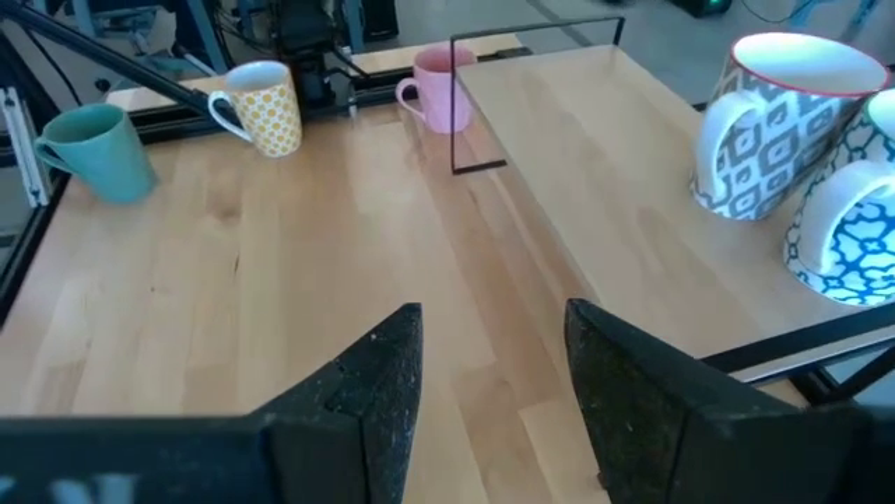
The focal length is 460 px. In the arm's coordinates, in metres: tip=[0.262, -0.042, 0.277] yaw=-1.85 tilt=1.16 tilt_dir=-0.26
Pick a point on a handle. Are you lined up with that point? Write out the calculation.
Handle: pixel (741, 102)
Going straight down, the gripper lands: below the image
Error right in the image ≈ 0.162 m
Error up in the image ≈ 0.189 m
Image right, in the arm's axes = (cos(yaw), sin(yaw)) = (cos(-1.85), sin(-1.85)) = (-0.276, -0.961)
Image up, in the arm's axes = (-sin(yaw), cos(yaw)) = (0.961, -0.276)
Move = error right × image right + error up × image up = 0.162 × (-0.276, -0.961) + 0.189 × (0.961, -0.276) = (0.137, -0.208) m
Goal = tip + move = (0.262, -0.042) + (0.137, -0.208) = (0.399, -0.250) m
Length of the move = √(0.137² + (-0.208)²) = 0.249 m
Lined up (within 0.02 m)? 0.249 ≥ 0.02, so no
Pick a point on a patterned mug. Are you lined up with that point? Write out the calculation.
Patterned mug: pixel (797, 77)
Going straight down, the gripper lands: below the image
Error right in the image ≈ 0.201 m
Error up in the image ≈ 0.205 m
Image right, in the arm's axes = (cos(yaw), sin(yaw)) = (cos(-1.85), sin(-1.85)) = (-0.276, -0.961)
Image up, in the arm's axes = (-sin(yaw), cos(yaw)) = (0.961, -0.276)
Move = error right × image right + error up × image up = 0.201 × (-0.276, -0.961) + 0.205 × (0.961, -0.276) = (0.142, -0.250) m
Goal = tip + move = (0.262, -0.042) + (0.142, -0.250) = (0.404, -0.292) m
Length of the move = √(0.142² + (-0.250)²) = 0.288 m
Lined up (within 0.02 m)? 0.288 ≥ 0.02, so no
